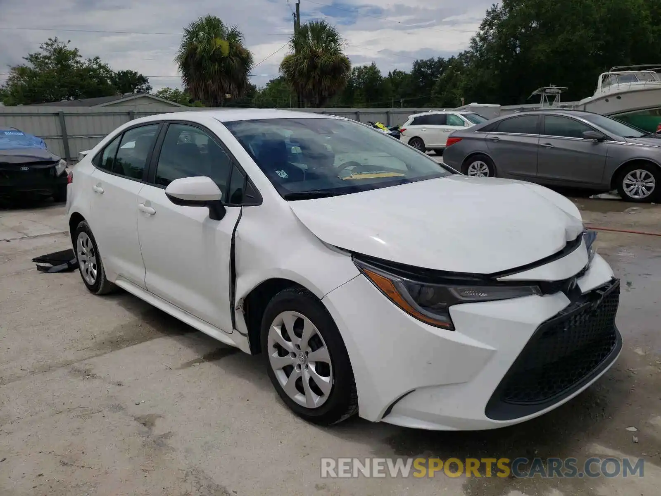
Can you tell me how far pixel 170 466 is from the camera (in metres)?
2.55

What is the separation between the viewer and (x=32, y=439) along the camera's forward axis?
279 cm

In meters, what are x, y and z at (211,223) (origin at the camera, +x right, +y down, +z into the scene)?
(-0.68, -0.14, 3.19)

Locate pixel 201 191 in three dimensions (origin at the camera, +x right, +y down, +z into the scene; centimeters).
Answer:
(-70, -31, 302)

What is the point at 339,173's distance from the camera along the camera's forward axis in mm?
3295

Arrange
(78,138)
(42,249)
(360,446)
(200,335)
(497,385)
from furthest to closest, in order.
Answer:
(78,138), (42,249), (200,335), (360,446), (497,385)

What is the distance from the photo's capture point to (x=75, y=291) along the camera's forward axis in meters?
5.14

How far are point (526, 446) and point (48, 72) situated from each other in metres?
66.6

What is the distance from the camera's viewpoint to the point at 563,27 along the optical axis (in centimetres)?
4306

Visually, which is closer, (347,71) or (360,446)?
(360,446)

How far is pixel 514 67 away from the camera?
45125 millimetres

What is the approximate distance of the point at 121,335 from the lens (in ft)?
13.5

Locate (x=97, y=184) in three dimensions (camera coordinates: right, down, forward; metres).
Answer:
(-1.88, -0.52, 4.50)

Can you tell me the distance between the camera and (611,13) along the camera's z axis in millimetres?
42469

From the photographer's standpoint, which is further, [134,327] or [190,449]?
[134,327]

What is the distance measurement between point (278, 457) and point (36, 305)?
3.20m

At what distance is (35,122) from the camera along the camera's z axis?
17.3 metres

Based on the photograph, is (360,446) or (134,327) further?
(134,327)

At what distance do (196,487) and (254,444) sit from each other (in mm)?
368

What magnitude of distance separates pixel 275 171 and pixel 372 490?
67.6 inches

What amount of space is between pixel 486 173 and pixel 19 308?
7.92 meters

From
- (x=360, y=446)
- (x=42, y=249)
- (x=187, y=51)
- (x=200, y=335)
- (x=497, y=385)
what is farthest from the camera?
(x=187, y=51)

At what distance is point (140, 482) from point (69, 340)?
195cm
